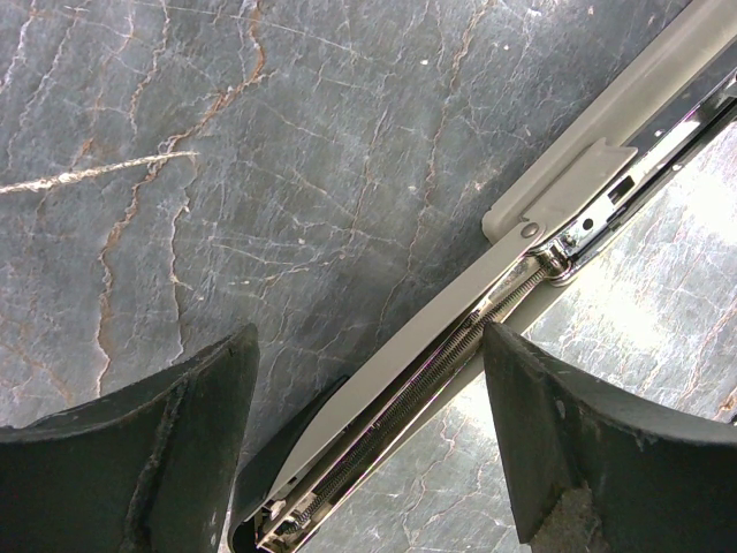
Along the viewing direction, how far away is the surface at (x=328, y=300)? Tell me briefly. Answer: The surface at (x=328, y=300) is at a depth of 15.7 cm.
What distance is the surface at (x=698, y=252) from the camera at? Use a full sentence. Answer: The range from the camera to the surface at (x=698, y=252) is 20.0 cm.
What depth does the camera see the surface at (x=293, y=395) at? Tell me briefly. Answer: The depth at the surface at (x=293, y=395) is 16.4 cm.
